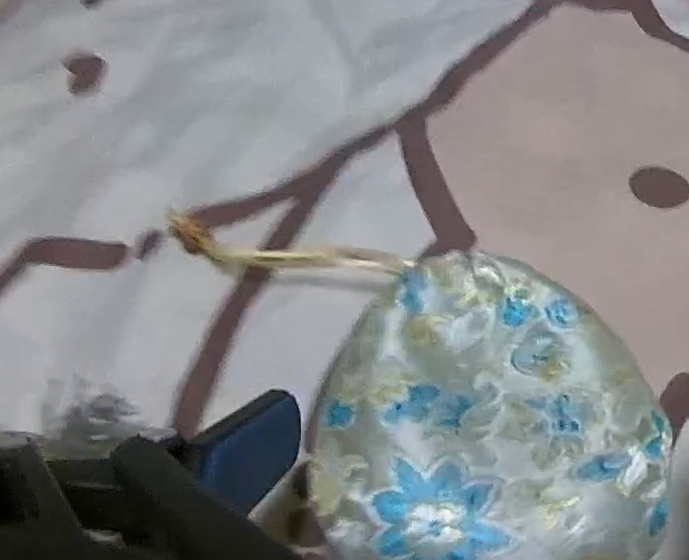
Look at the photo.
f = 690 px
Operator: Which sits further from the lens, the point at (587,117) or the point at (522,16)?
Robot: the point at (522,16)
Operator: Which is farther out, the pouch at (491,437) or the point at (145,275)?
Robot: the point at (145,275)
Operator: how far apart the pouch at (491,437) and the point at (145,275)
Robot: 155 millimeters
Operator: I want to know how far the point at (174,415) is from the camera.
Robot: 202 millimeters
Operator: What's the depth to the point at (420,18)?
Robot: 310 millimeters
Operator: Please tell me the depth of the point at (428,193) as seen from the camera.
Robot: 239 millimeters
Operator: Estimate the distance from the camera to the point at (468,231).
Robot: 226 millimeters
